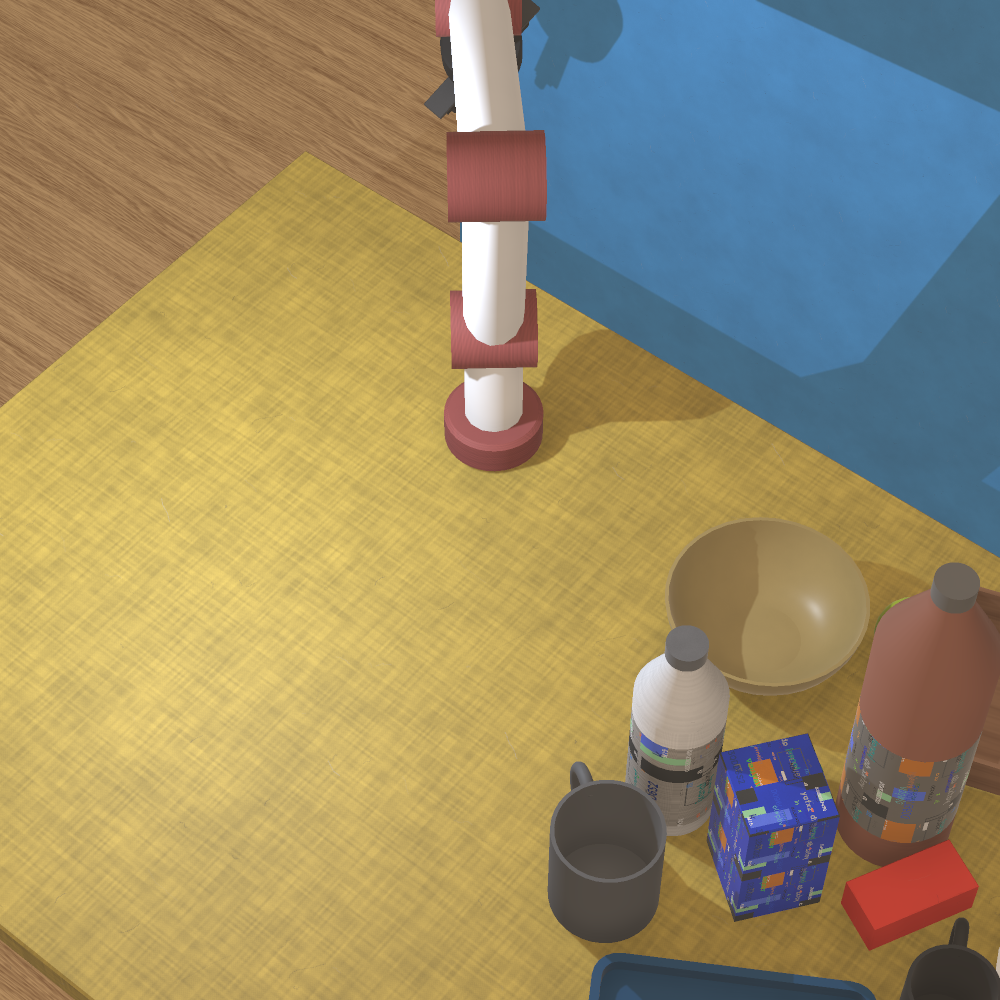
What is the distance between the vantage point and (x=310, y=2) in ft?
10.65

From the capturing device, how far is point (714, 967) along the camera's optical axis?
1689mm

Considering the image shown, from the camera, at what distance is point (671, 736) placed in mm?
1658

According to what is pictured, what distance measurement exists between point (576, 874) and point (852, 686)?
1.062ft

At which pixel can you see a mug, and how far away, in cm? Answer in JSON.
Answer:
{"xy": [605, 848], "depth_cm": 176.0}

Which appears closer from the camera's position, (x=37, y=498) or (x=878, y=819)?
(x=878, y=819)

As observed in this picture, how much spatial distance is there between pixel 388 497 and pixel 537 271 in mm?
631

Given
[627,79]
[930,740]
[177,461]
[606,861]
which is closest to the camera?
[930,740]

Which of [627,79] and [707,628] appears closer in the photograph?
[707,628]

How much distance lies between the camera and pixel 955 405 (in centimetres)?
222.4

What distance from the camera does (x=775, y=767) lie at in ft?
5.43

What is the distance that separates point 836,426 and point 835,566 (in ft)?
1.70

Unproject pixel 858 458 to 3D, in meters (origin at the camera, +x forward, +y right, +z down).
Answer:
(2.376, 0.362, -0.042)

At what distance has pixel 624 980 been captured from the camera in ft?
5.57

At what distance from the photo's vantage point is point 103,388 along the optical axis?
80.07 inches

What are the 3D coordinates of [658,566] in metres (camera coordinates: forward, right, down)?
(1.921, 0.129, 0.054)

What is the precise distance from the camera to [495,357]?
187.4cm

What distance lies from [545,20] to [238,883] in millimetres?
926

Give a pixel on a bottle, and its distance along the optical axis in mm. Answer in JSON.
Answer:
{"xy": [678, 730], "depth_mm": 1653}
